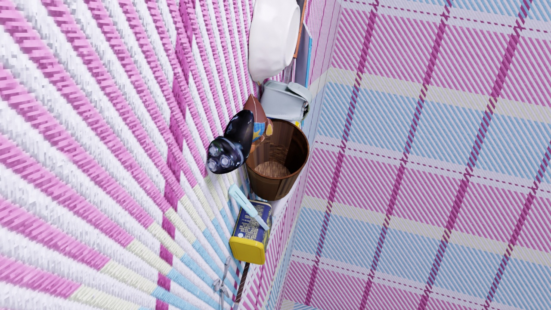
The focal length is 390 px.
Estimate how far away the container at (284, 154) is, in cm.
84.3
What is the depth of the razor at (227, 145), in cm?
61.8
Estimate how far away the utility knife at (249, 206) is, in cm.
80.2
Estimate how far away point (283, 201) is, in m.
0.973
